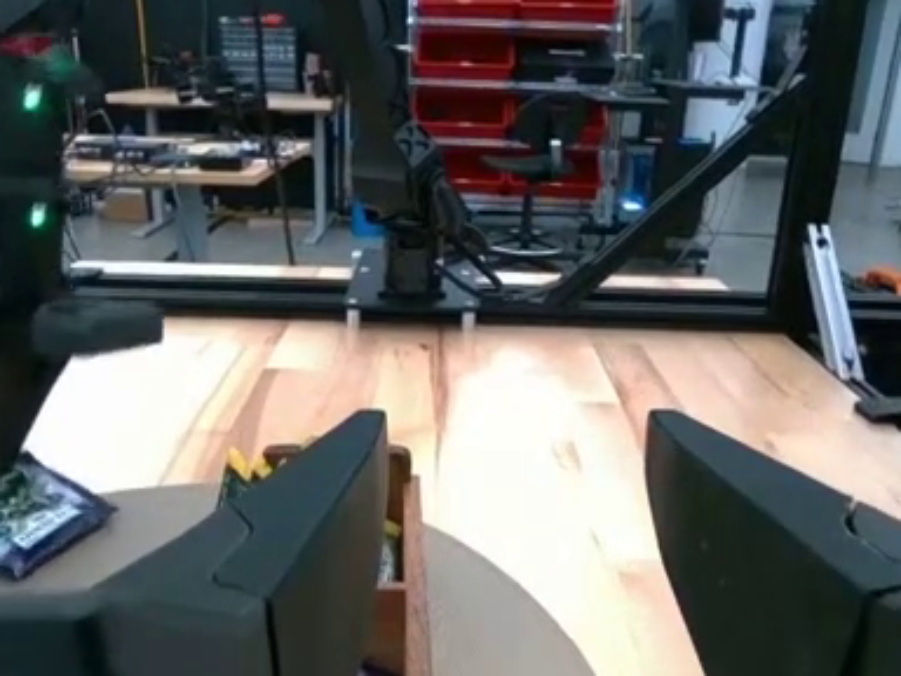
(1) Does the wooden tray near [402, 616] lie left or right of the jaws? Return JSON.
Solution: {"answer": "left"}
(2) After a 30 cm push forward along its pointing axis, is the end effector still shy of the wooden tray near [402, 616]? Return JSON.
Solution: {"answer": false}
